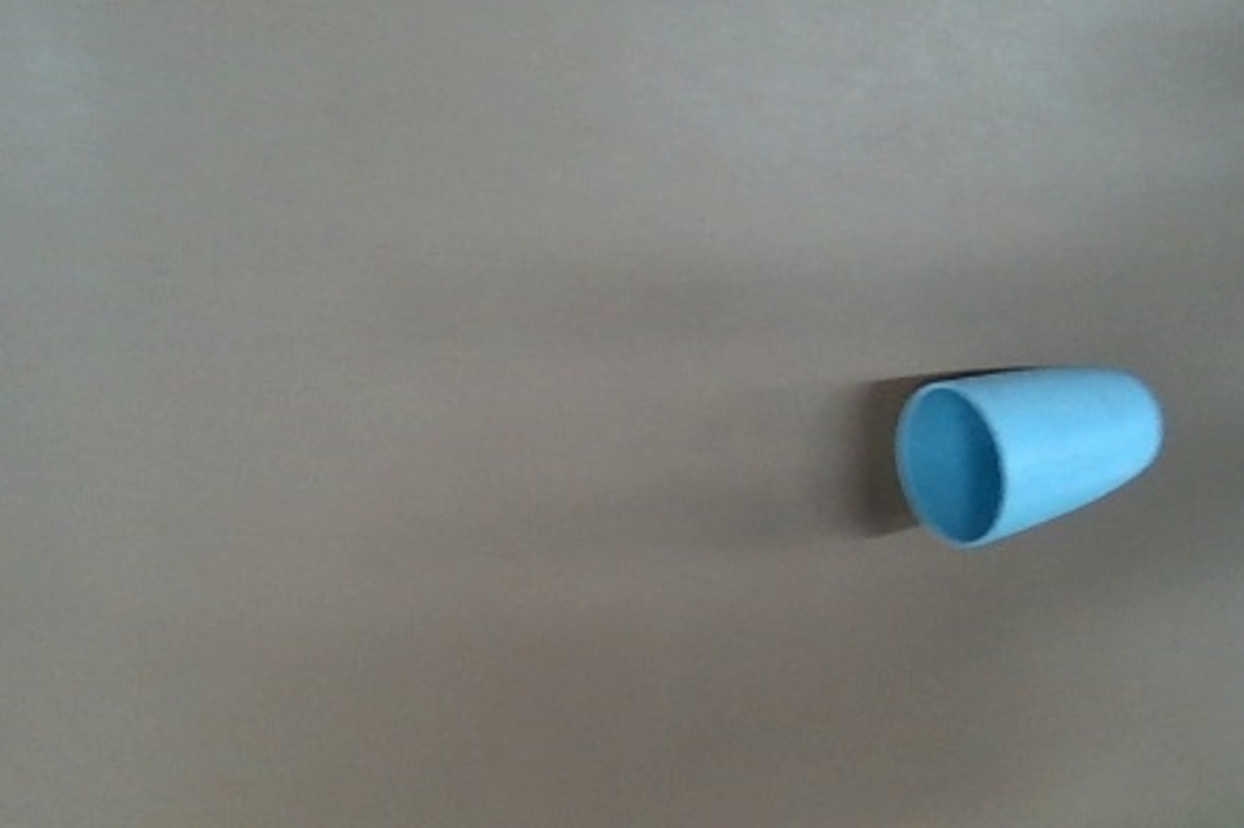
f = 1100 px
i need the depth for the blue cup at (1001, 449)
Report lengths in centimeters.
47.2 cm
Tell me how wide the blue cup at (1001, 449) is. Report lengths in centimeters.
7.0 cm
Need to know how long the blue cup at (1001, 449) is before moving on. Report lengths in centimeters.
12.3 cm
